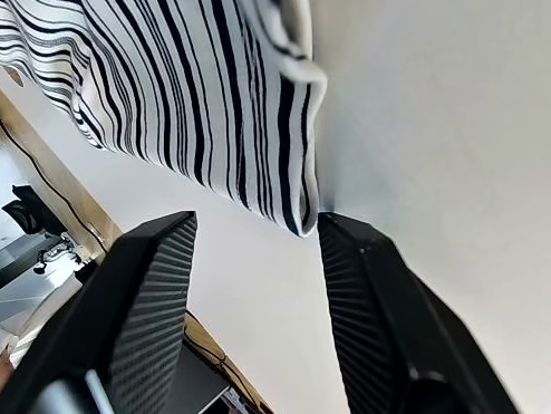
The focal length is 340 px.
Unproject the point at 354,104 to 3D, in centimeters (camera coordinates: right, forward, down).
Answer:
(1.8, 7.7, -2.3)

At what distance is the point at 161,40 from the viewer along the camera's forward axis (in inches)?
4.06

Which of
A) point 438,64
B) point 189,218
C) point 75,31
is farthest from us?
point 75,31

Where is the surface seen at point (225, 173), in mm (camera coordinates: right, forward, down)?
(-17, 117, -12)

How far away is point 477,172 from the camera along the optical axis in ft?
0.232

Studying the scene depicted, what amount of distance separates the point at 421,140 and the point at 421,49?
0.018 metres

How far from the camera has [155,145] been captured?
0.144 metres

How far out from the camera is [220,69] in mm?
93

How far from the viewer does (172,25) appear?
0.313 ft

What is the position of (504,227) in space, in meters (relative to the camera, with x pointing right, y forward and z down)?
(0.049, 0.073, 0.004)

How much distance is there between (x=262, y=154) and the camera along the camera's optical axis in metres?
0.099

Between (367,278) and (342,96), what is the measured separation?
1.61 inches

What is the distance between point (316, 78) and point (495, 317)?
0.074 metres

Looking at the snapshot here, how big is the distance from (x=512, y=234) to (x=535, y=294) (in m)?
0.016

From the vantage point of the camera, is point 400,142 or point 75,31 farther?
point 75,31

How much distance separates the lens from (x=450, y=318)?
2.38 inches

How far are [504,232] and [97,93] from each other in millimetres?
162

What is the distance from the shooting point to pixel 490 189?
0.233 ft

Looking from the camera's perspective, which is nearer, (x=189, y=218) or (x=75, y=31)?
(x=189, y=218)

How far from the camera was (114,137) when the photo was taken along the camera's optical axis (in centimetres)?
16.6

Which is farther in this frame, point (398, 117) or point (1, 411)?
point (398, 117)

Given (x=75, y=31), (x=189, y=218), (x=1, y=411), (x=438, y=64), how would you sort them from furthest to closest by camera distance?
(x=75, y=31), (x=189, y=218), (x=438, y=64), (x=1, y=411)
